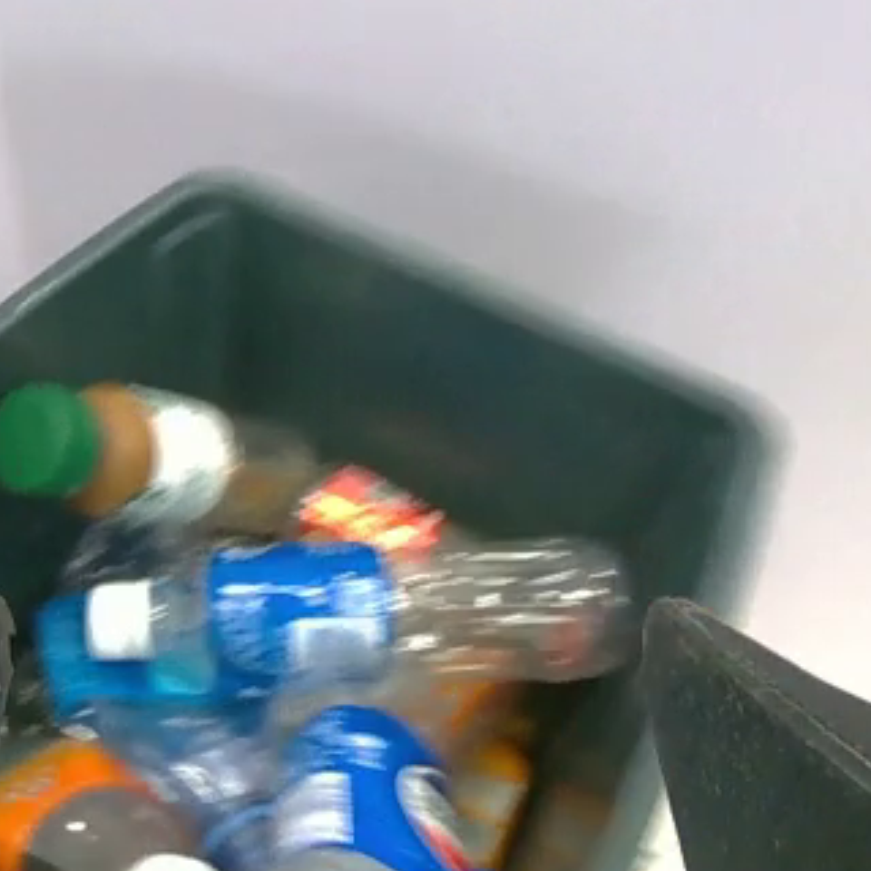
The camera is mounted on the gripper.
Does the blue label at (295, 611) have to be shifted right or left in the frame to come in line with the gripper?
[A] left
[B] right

B

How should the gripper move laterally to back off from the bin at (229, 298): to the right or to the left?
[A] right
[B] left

A

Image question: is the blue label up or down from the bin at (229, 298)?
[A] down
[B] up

A

